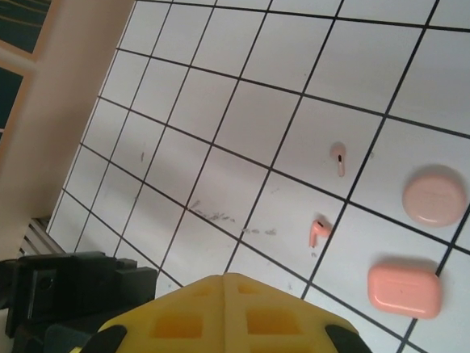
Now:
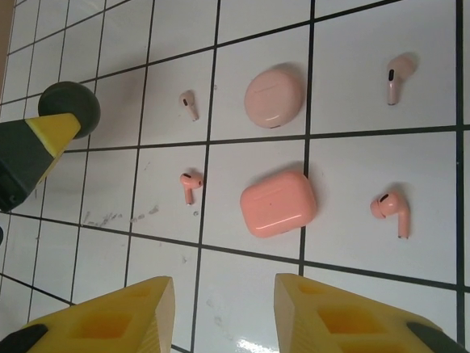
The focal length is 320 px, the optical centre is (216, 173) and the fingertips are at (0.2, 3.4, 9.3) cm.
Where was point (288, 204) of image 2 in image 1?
[418, 299]
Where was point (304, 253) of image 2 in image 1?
[410, 336]
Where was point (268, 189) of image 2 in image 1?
[404, 278]
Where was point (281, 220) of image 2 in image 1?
[405, 307]
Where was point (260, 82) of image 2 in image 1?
[433, 185]
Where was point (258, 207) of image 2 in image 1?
[387, 287]
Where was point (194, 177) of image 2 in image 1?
[325, 227]
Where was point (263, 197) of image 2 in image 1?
[397, 283]
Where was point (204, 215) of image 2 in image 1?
[322, 260]
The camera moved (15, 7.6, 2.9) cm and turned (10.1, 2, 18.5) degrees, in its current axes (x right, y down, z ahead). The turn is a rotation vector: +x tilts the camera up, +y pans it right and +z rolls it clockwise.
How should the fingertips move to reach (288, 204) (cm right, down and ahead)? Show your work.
Match in image 1: (418, 299)
Lens distortion: small
Corrected for the turn = (418, 299) rotated by (-10.1, -2, -18.5) degrees = (456, 289)
Parallax in x = 456 - 288 = 168 px
Pixels from centre = 456 - 216 = 240 px
Depth = (focal length * move right - pixels from centre * move ahead) / parallax = (320 * 15 - 240 * 2.9) / 168 = (4800 - 696) / 168 = 4104 / 168 = 24.4 cm
Right of the camera = (x - centre x) * depth / focal length = (288 - 216) * 24.4 / 320 = 5.5 cm
Down from the camera = (y - centre y) * depth / focal length = (204 - 173) * 24.4 / 320 = 2.4 cm
Offset = (right, down, depth) - fingertips = (5.5, 2.4, 24.4) - (0.2, 3.4, 9.3) = (5.3, -1.0, 15.1) cm
Between the fingers? no
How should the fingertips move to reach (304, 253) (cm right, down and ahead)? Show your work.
Match in image 1: (410, 336)
Lens distortion: small
Corrected for the turn = (410, 336) rotated by (-10.1, -2, -18.5) degrees = (466, 331)
Parallax in x = 466 - 304 = 162 px
Pixels from centre = 466 - 216 = 250 px
Depth = (focal length * move right - pixels from centre * move ahead) / parallax = (320 * 15 - 250 * 2.9) / 162 = (4800 - 725) / 162 = 4075 / 162 = 25.2 cm
Right of the camera = (x - centre x) * depth / focal length = (304 - 216) * 25.2 / 320 = 6.9 cm
Down from the camera = (y - centre y) * depth / focal length = (253 - 173) * 25.2 / 320 = 6.3 cm
Offset = (right, down, depth) - fingertips = (6.9, 6.3, 25.2) - (0.2, 3.4, 9.3) = (6.7, 2.9, 15.9) cm
Between the fingers? no
